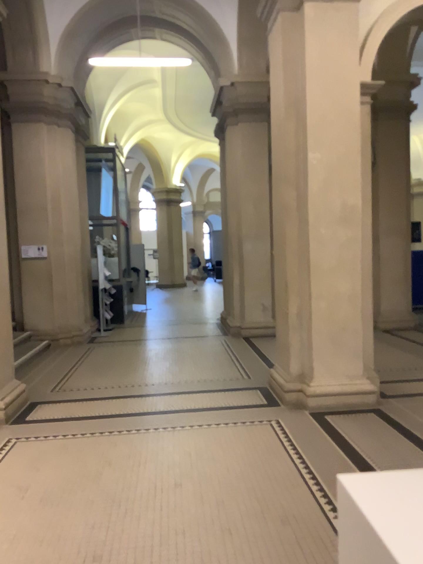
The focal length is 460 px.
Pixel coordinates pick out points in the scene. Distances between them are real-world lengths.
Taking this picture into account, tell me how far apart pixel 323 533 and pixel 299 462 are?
84 centimetres

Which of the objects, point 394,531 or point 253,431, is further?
point 253,431

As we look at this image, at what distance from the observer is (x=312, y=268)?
4.53 m

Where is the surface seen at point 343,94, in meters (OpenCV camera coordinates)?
(1.29, -1.75, 4.47)

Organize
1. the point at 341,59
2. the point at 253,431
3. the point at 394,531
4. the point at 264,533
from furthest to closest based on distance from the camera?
the point at 341,59
the point at 253,431
the point at 264,533
the point at 394,531

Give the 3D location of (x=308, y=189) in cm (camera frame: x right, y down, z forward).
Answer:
(95, -84, 448)

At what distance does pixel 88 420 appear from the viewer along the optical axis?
14.3 ft

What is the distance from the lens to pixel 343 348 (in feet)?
15.1

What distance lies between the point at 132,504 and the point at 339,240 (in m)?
3.00

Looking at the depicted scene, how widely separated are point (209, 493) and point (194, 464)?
429mm

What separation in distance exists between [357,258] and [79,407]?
315 cm

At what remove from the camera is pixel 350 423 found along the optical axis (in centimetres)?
416

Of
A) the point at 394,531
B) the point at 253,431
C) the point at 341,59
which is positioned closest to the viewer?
the point at 394,531

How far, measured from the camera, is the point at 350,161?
452 centimetres

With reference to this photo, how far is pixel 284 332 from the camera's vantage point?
16.2ft

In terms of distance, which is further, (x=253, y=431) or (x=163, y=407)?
(x=163, y=407)

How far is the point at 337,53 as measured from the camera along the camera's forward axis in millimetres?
4453

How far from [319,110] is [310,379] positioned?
2626 mm

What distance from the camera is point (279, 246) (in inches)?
191

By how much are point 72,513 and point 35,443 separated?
126cm

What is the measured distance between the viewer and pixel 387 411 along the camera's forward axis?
439 centimetres

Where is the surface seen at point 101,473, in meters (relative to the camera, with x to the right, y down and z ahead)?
(-0.79, 1.42, 3.33)
